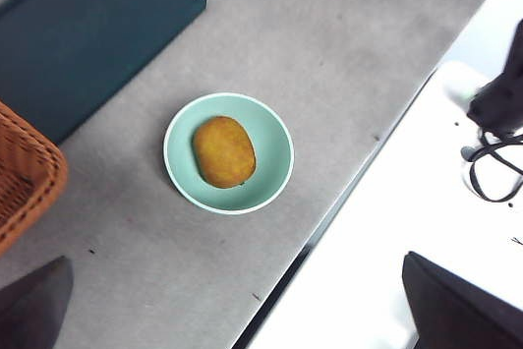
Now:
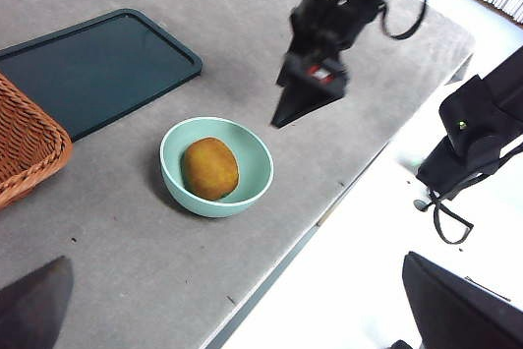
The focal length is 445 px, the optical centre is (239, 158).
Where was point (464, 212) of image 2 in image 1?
[520, 155]
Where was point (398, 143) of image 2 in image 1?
[448, 68]
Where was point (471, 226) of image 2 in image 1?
out of view
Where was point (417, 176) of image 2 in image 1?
[468, 114]
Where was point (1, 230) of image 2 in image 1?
[18, 252]
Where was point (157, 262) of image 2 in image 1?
[178, 266]
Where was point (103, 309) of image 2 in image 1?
[130, 323]
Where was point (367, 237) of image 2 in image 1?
[403, 203]
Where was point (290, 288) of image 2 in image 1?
[317, 275]
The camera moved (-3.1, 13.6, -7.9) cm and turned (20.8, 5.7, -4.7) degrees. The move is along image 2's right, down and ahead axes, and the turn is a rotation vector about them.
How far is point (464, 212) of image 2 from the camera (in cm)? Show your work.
Match in image 1: (520, 155)
Lens distortion: small
Without the rotation = (520, 155) rotated by (-20.8, -5.7, 4.7) degrees = (472, 341)
Disparity in y = 341 − 212 = 129 px
Pixels from centre = 341 − 158 = 183 px
Depth = (focal length × move down − pixels from centre × move ahead) / disparity = (445 × 13.6 − 183 × (-7.9)) / 129 = (6052 − (-1445.7)) / 129 = 7497.7 / 129 = 58.1 cm
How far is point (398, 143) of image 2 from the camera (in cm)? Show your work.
Match in image 1: (448, 68)
Lens distortion: small
Without the rotation = (448, 68) rotated by (-20.8, -5.7, 4.7) degrees = (396, 247)
Disparity in y = 247 − 143 = 104 px
Pixels from centre = 247 − 158 = 89 px
Depth = (focal length × move down − pixels from centre × move ahead) / disparity = (445 × 13.6 − 89 × (-7.9)) / 104 = (6052 − (-703.1)) / 104 = 6755.1 / 104 = 65.0 cm
